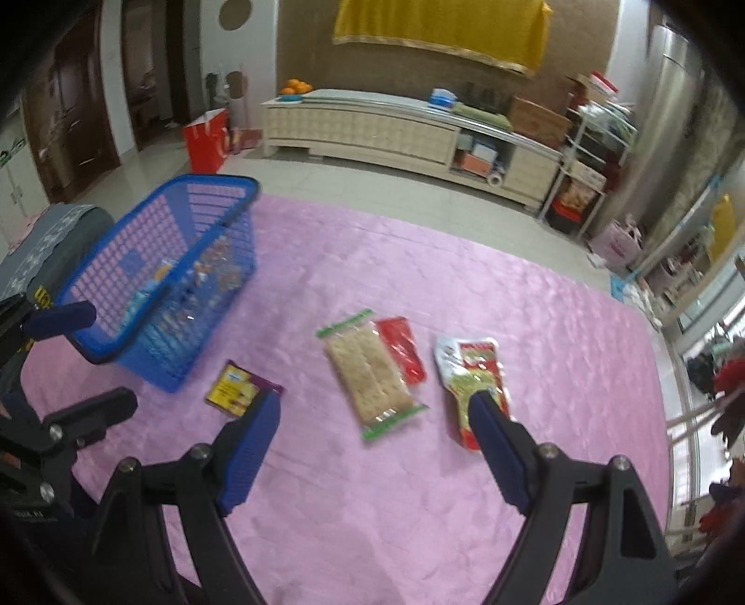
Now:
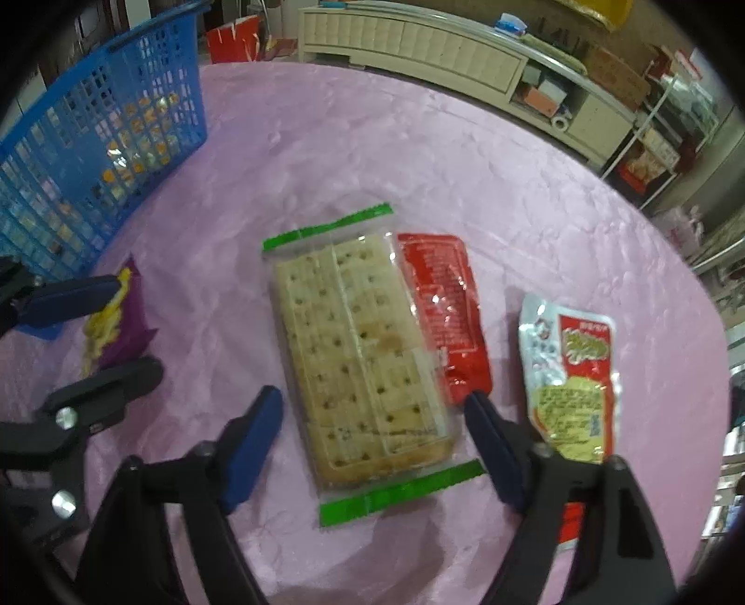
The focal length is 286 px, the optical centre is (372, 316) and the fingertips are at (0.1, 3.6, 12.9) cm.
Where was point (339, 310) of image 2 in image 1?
[358, 356]
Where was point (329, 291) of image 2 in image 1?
[353, 349]
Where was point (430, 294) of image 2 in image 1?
[394, 344]
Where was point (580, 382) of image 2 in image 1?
[476, 371]
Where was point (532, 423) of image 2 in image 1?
[450, 391]
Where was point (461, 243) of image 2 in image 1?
[406, 320]
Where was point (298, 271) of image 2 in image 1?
[337, 343]
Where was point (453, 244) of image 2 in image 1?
[402, 321]
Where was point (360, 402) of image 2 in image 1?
[373, 387]
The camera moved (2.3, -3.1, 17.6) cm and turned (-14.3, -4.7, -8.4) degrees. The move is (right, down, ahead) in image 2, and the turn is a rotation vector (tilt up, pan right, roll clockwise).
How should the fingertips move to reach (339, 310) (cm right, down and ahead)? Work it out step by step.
Same point in image 1: (358, 356)
Lens distortion: small
With the camera's turn undone = (358, 356) rotated by (14.3, 4.7, 8.4) degrees = (381, 284)
Disparity in x = 381 - 339 = 42 px
Pixels from centre = 381 - 372 = 9 px
Depth = (focal length · move right - pixels from centre · move ahead) / disparity = (286 · 2.3 - 9 · 17.6) / 42 = (657.8 - 158.4) / 42 = 499.4 / 42 = 11.9 cm
Right of the camera = (x - centre x) · depth / focal length = (339 - 372) · 11.9 / 286 = -1.4 cm
Down from the camera = (y - centre y) · depth / focal length = (310 - 316) · 11.9 / 286 = -0.2 cm
From the fingertips = (right, down, depth) - fingertips = (-1.4, -0.2, 11.9) - (0.1, 3.6, 12.9) = (-1.5, -3.8, -1.0) cm
Between the fingers? no
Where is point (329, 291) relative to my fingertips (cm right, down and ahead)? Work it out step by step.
Same point in image 1: (353, 349)
Lens distortion: small
With the camera's turn undone = (353, 349) rotated by (14.3, 4.7, 8.4) degrees = (377, 276)
Disparity in x = 377 - 329 = 48 px
Pixels from centre = 377 - 372 = 5 px
Depth = (focal length · move right - pixels from centre · move ahead) / disparity = (286 · 2.3 - 5 · 17.6) / 48 = (657.8 - 88) / 48 = 569.8 / 48 = 11.9 cm
Right of the camera = (x - centre x) · depth / focal length = (329 - 372) · 11.9 / 286 = -1.8 cm
Down from the camera = (y - centre y) · depth / focal length = (291 - 316) · 11.9 / 286 = -1.0 cm
From the fingertips = (right, down, depth) - fingertips = (-1.8, -1.0, 11.9) - (0.1, 3.6, 12.9) = (-1.9, -4.6, -1.0) cm
Between the fingers? no
